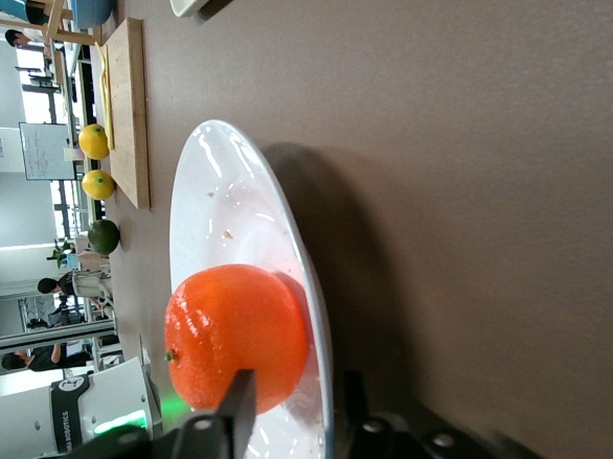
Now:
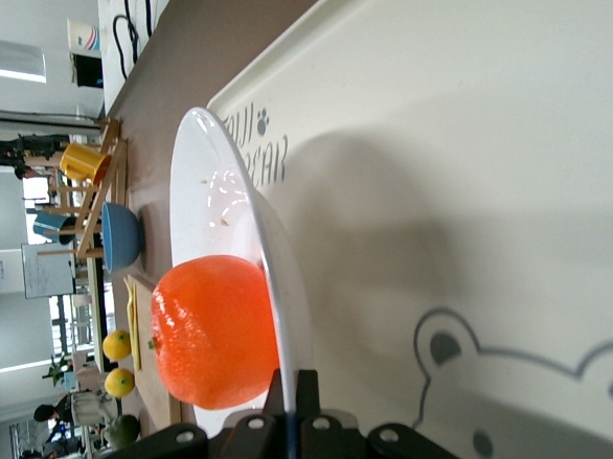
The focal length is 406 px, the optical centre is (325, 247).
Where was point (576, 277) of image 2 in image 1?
out of view
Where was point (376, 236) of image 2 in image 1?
out of view
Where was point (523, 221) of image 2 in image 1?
out of view
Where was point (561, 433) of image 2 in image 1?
out of view
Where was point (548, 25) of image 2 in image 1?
out of view
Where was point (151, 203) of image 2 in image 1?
out of view
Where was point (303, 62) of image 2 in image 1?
out of view
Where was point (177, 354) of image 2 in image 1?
moved
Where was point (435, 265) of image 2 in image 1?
out of view
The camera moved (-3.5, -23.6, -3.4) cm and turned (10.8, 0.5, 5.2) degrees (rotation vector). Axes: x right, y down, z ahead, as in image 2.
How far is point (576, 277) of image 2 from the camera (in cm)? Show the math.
Match in image 1: out of view, so can't triangulate
Depth by eye ≈ 12.0 cm
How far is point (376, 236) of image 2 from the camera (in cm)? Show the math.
Match in image 1: out of view, so can't triangulate
Depth by eye ≈ 19.7 cm
